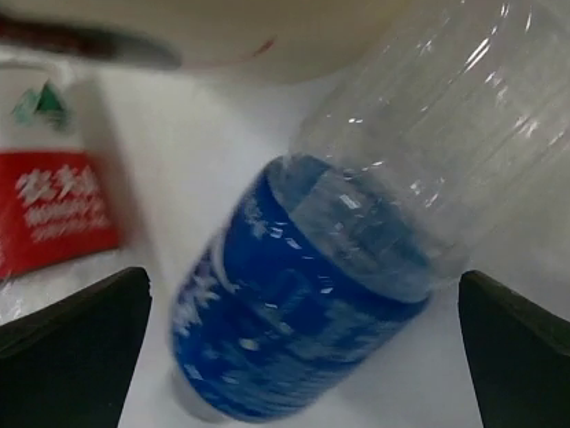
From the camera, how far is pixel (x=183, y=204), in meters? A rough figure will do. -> 0.25 m
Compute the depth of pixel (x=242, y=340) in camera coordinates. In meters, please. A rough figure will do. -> 0.16 m
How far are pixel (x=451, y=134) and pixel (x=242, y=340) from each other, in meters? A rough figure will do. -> 0.09 m
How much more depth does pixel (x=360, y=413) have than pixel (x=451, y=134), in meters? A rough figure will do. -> 0.03 m
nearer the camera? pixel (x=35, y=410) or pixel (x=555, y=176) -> pixel (x=35, y=410)
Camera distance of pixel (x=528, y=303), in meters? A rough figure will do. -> 0.11 m
